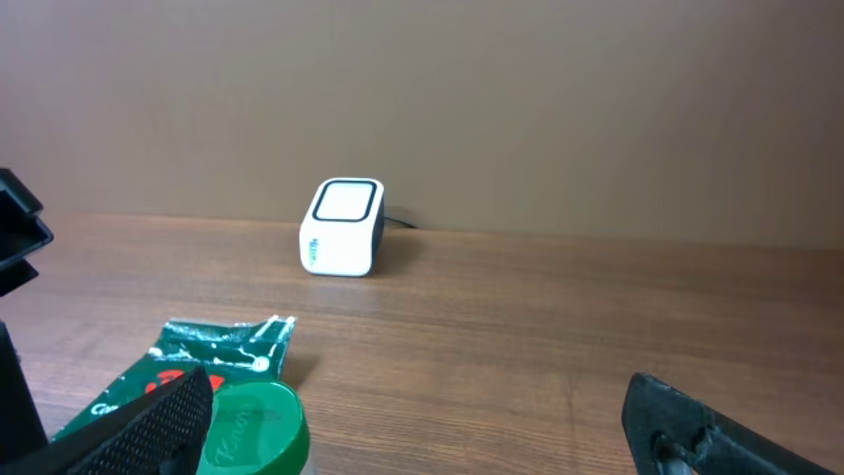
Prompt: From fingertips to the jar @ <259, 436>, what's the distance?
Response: I estimate 9.8 centimetres.

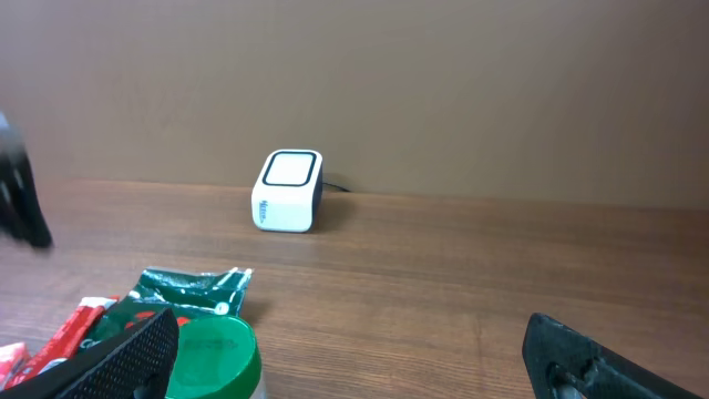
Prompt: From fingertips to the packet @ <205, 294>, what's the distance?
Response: I estimate 31.4 centimetres.

